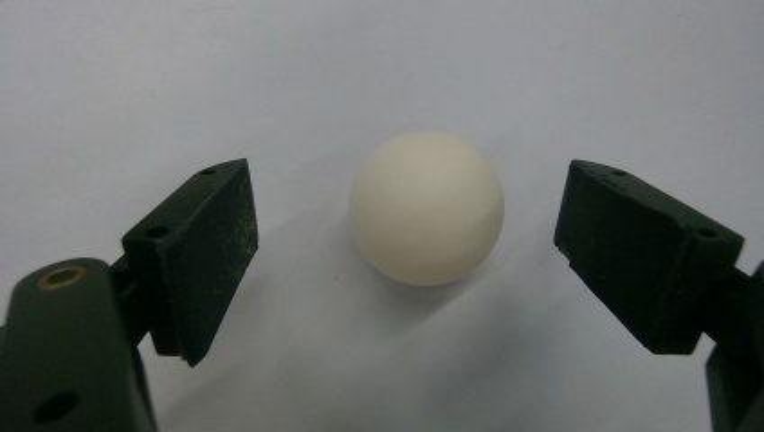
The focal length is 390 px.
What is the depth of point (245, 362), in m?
0.105
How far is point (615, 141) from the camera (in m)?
0.132
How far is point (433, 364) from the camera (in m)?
0.107
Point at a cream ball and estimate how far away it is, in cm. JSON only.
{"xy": [426, 207], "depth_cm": 8.6}
